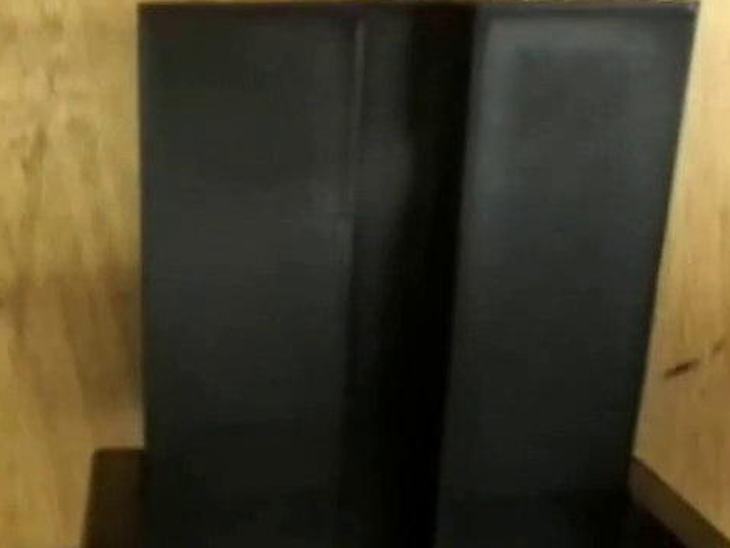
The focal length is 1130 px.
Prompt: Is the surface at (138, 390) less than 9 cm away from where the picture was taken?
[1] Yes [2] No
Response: [2]

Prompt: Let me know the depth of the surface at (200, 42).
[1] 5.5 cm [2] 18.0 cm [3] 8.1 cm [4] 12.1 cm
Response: [4]

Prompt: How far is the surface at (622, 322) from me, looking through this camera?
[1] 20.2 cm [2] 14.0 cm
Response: [2]

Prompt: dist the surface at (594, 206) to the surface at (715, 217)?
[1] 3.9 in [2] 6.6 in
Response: [1]

